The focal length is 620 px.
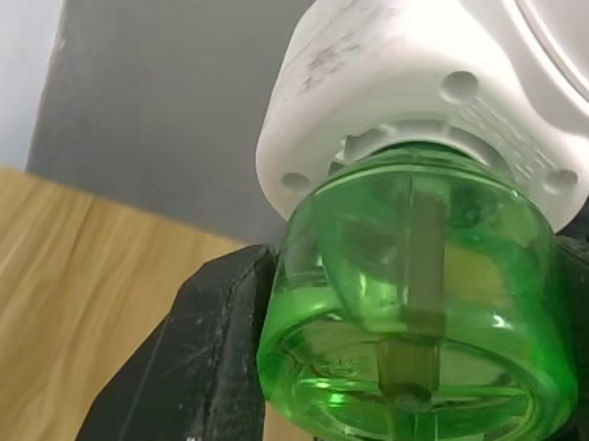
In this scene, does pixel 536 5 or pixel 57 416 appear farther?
pixel 57 416

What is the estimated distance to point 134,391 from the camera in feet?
0.218

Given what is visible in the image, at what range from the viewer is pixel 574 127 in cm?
9.3

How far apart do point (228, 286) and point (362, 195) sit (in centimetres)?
2.2

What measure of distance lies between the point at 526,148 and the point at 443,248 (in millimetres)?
28

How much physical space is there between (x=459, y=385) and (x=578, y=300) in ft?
0.065

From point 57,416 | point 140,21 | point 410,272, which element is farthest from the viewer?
point 140,21

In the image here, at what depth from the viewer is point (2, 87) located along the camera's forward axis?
556 millimetres

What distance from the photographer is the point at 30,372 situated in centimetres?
40.8

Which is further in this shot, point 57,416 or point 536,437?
point 57,416

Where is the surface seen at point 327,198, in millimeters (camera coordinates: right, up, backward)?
(5, 3, -88)

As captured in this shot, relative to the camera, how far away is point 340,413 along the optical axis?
8.9cm

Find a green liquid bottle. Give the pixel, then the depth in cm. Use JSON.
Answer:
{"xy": [413, 305], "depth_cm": 7.4}

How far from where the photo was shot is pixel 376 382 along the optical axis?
0.274ft

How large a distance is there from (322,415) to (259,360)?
0.048ft

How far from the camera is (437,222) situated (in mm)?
81

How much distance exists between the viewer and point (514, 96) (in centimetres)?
9.0

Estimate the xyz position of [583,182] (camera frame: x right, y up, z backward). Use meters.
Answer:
(0.048, 0.006, -0.098)
